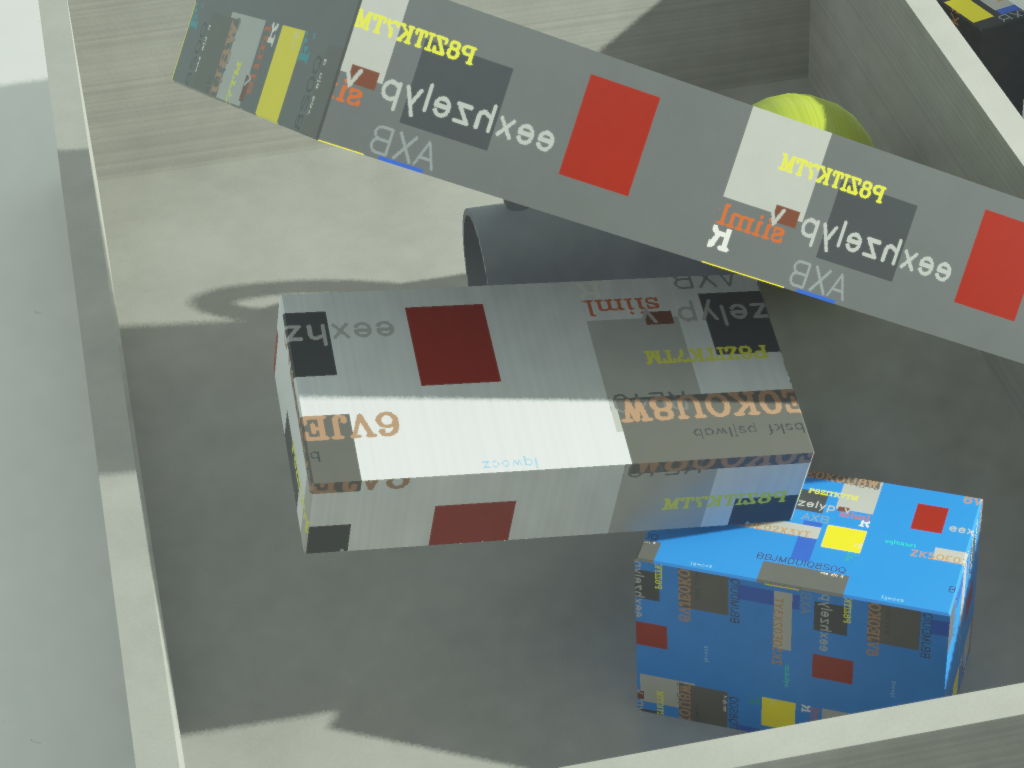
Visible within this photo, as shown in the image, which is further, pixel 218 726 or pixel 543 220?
pixel 543 220

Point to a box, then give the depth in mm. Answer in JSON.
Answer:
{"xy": [809, 607], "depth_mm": 907}

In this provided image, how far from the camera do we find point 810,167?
2.859 feet

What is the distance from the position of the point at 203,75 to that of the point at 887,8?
0.376m

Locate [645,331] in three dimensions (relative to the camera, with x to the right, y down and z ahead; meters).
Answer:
(0.049, -0.019, 0.932)

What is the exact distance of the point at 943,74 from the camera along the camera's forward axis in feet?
3.689

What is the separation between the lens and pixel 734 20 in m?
1.310

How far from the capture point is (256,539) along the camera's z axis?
1.056m

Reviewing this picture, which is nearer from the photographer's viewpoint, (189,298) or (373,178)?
(189,298)

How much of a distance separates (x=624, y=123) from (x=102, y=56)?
0.474 metres

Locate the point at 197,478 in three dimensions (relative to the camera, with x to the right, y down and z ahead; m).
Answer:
(-0.135, 0.040, 1.091)

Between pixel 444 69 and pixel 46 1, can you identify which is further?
pixel 46 1

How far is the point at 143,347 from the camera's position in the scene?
1170 millimetres

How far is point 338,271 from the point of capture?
1.213 metres

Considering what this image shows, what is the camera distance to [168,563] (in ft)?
3.434

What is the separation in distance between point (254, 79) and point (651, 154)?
0.479 feet

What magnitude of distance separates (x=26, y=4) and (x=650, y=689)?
2.226ft

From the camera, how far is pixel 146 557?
2.852ft
